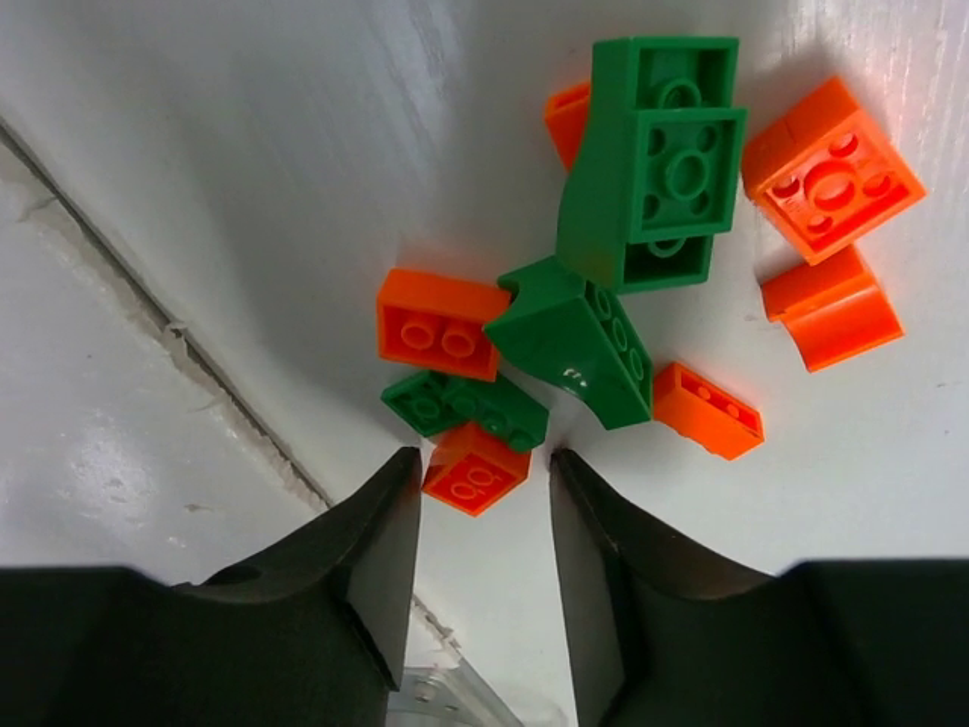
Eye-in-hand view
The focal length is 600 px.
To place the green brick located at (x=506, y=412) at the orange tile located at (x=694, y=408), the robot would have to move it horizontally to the right in the image.
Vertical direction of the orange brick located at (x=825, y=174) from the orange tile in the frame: up
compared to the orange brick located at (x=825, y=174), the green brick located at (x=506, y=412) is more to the left in this shot.
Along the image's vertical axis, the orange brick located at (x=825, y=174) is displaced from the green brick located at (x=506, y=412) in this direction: up.
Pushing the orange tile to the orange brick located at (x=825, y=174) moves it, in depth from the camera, closer
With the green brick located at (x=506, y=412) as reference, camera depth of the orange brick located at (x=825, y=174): closer.
